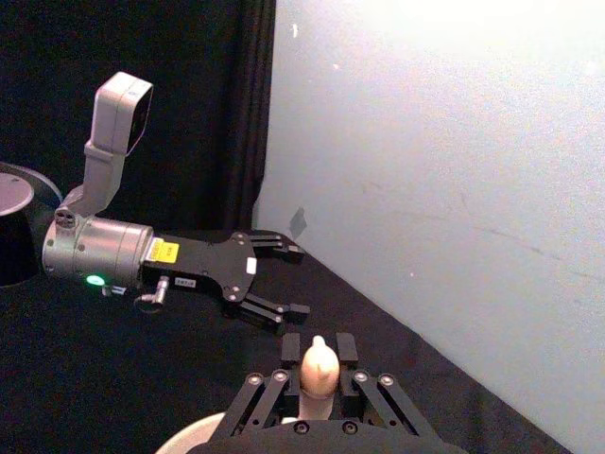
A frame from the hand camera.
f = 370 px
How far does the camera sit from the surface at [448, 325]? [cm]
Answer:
49.1 cm
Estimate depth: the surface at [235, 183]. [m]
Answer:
0.945 m
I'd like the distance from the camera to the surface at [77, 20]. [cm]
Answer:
72.4 cm
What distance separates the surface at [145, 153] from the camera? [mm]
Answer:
856 mm
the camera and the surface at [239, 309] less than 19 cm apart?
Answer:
No
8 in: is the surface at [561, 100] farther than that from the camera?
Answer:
Yes
